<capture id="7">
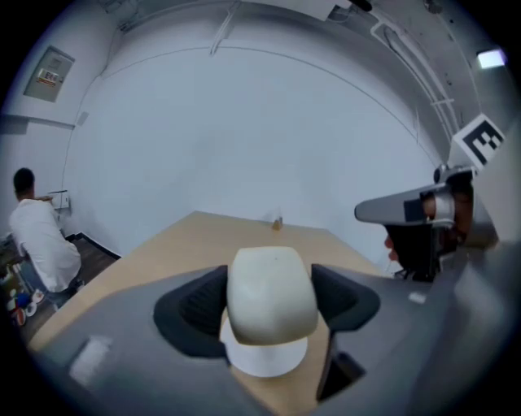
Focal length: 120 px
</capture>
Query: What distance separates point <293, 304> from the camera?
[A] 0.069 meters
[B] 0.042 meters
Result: A
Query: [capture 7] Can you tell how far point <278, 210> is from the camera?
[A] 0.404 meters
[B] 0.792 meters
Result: B
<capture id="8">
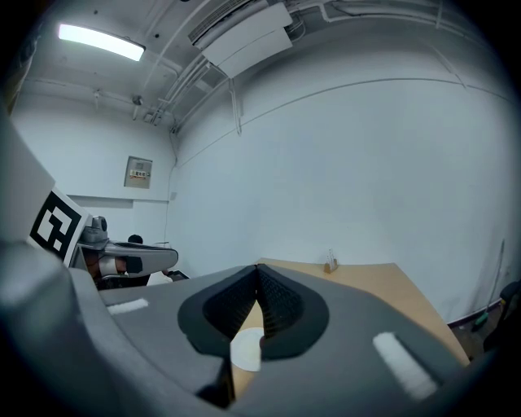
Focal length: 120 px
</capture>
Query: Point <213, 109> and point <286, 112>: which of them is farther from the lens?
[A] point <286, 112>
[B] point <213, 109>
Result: B
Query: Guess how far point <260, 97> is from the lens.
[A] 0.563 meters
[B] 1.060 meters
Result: B
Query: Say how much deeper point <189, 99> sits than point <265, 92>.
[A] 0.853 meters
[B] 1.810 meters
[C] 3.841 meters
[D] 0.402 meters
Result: D
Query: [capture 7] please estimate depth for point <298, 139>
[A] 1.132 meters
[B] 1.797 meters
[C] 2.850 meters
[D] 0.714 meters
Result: D
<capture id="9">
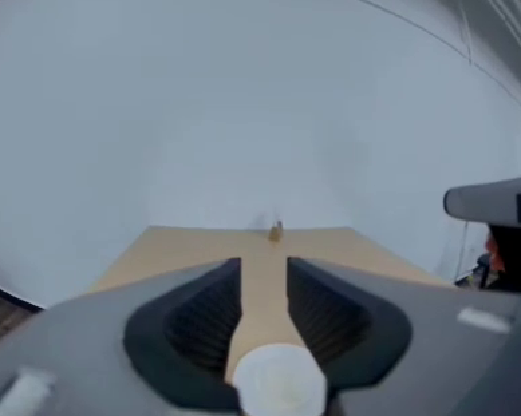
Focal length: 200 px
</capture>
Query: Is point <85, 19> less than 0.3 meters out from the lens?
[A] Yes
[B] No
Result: B
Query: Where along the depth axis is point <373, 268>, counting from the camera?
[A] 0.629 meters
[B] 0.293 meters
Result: A
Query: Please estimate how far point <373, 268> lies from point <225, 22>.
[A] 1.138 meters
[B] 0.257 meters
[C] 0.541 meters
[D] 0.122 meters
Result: A
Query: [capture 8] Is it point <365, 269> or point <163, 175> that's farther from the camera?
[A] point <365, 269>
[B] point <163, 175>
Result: B
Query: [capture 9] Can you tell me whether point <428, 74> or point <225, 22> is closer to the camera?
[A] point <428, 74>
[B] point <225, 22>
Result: B
